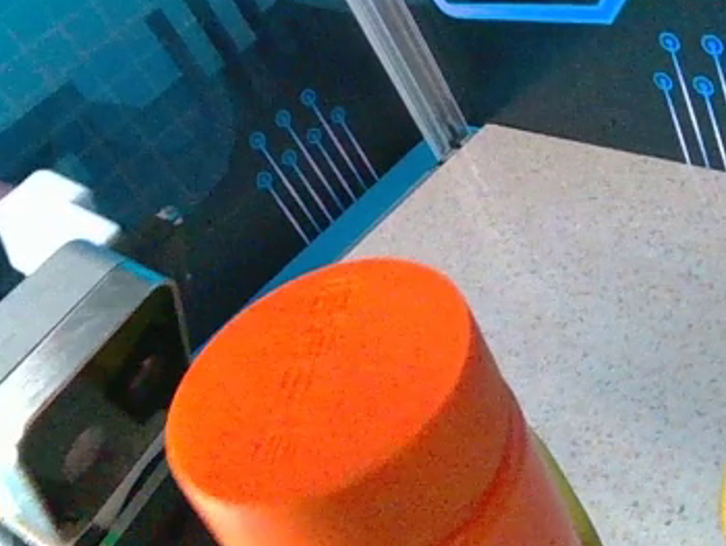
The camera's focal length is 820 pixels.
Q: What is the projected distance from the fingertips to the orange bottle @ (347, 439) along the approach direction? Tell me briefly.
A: Looking down the gripper's axis, the fingertips are behind the orange bottle @ (347, 439) by 9 mm.
